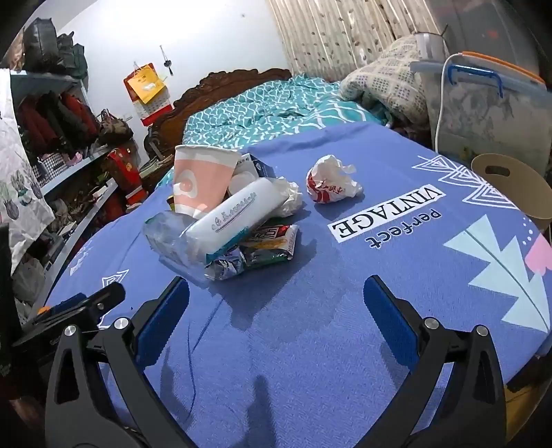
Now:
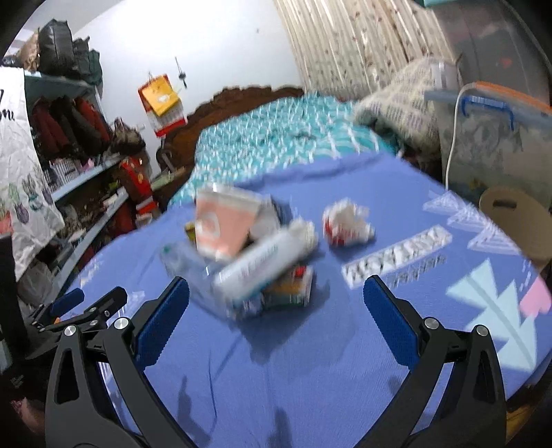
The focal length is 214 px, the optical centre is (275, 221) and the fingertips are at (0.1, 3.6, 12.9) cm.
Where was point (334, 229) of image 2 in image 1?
[318, 184]
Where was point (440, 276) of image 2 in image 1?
[436, 232]
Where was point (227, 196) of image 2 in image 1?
[204, 151]
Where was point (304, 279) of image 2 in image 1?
[287, 235]
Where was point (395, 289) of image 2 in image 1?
[388, 245]
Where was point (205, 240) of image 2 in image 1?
[183, 201]
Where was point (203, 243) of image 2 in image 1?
[181, 204]
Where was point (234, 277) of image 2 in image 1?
[207, 226]
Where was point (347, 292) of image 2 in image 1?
[335, 248]
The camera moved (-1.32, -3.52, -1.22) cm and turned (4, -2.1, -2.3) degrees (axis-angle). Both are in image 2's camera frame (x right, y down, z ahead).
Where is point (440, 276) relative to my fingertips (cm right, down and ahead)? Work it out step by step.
In image 1: (436, 232)
Lens distortion: too large to triangulate
Depth by eye ≈ 18.8 cm
Right of the camera ≈ 19.4 cm
Down from the camera ≈ 6.5 cm
Offset = (right, down, depth) - fingertips = (19.4, 6.5, 18.8) - (0.1, 3.6, 12.9) = (19.3, 2.9, 5.9) cm
Between the fingers? no
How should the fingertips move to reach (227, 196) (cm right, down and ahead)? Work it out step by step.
In image 1: (204, 151)
Lens distortion: too large to triangulate
Depth by eye ≈ 23.7 cm
Right of the camera = (x - centre x) · depth / focal length = (227 - 275) · 23.7 / 214 = -5.3 cm
Down from the camera = (y - centre y) · depth / focal length = (196 - 221) · 23.7 / 214 = -2.8 cm
Offset = (right, down, depth) - fingertips = (-5.3, -2.8, 23.7) - (0.1, 3.6, 12.9) = (-5.4, -6.4, 10.8) cm
Between the fingers? no
